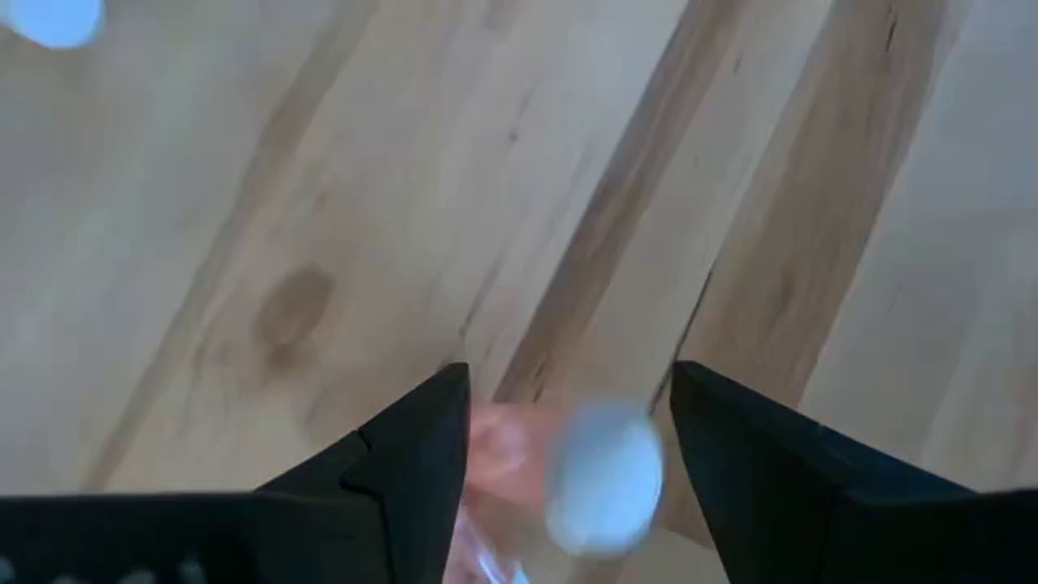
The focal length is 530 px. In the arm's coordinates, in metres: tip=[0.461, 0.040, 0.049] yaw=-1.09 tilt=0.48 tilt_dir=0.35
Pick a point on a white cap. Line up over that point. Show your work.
White cap: pixel (607, 456)
Where the gripper would land: (551, 373)
Error right in the picture ≈ 0.016 m
Error up in the picture ≈ -0.025 m
Picture right, in the arm's axes = (cos(yaw), sin(yaw)) = (cos(-1.09), sin(-1.09)) = (0.462, -0.887)
Picture up, in the arm's axes = (-sin(yaw), cos(yaw)) = (0.887, 0.462)
Move = error right × picture right + error up × picture up = 0.016 × (0.462, -0.887) + (-0.025) × (0.887, 0.462) = (-0.015, -0.026) m
Target = tip + move = (0.461, 0.040) + (-0.015, -0.026) = (0.446, 0.014) m
Length of the move = √((-0.015)² + (-0.026)²) = 0.030 m
Lined up before moving (within 0.02 m)? 0.030 ≥ 0.02, so no
